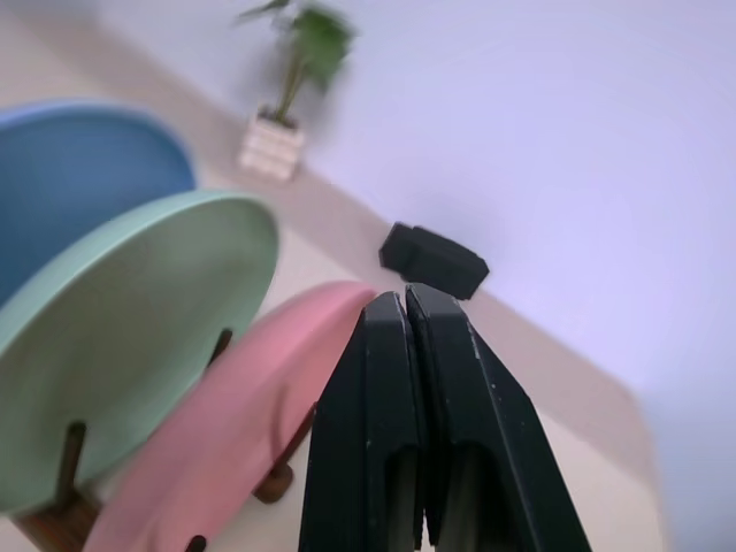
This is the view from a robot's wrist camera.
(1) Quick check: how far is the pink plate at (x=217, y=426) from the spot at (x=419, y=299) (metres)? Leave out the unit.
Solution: 0.089
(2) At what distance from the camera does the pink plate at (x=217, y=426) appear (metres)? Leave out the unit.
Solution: 0.139
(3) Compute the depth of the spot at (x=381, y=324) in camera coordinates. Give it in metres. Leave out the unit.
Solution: 0.075
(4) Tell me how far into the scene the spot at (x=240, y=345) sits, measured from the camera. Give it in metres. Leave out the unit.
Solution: 0.154
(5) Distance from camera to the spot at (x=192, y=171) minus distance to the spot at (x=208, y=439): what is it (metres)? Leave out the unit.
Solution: 0.157
